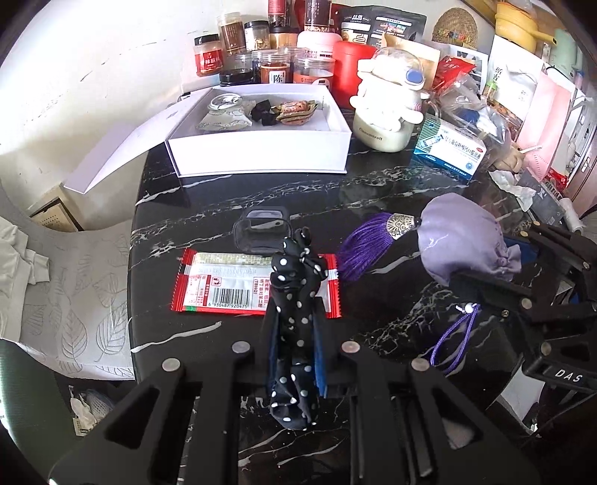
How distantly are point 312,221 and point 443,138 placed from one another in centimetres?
27.5

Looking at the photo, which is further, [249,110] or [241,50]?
[241,50]

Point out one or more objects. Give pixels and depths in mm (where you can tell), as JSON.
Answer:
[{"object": "small grey case", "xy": [261, 228]}, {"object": "open white box", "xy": [261, 149], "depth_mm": 255}, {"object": "black marble table", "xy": [373, 194], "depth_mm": 267}, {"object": "blue-and-white medicine box", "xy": [452, 153], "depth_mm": 300}, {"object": "cream character bottle", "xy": [388, 101], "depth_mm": 245}, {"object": "red-edged snack packet", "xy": [224, 284], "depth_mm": 180}]

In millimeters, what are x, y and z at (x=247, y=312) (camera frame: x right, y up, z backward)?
(-37, -56, -168)

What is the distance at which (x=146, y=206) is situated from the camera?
0.245m

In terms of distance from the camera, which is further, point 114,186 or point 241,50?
point 114,186

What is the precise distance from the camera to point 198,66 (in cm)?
39.2

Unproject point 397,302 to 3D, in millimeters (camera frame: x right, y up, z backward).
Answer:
(91, -56, -185)

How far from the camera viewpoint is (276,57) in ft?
1.128

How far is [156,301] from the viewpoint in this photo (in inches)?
6.93

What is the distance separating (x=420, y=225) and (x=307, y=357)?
96mm

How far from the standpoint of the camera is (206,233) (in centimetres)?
22.2

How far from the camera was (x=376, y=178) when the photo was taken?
28.7 cm

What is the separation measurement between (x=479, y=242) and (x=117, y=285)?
695 mm

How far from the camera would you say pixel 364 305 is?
18.3 centimetres

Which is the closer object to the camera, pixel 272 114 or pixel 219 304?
pixel 219 304

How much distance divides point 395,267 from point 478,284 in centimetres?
11.6

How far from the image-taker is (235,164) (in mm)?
271
